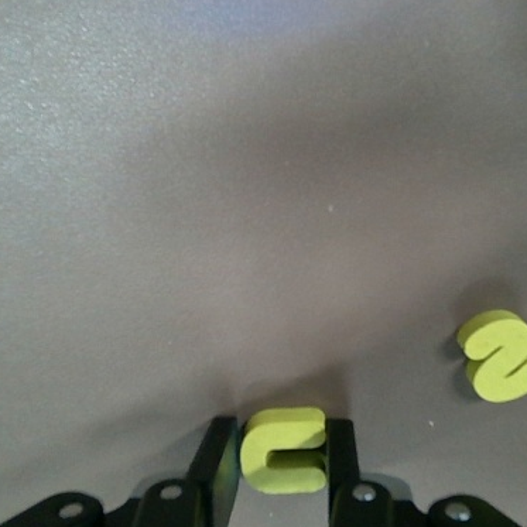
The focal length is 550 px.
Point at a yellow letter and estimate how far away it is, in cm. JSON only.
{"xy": [273, 466], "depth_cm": 15.4}
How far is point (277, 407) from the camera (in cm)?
15.6
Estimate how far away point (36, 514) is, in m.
0.11
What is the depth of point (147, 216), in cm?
14.0
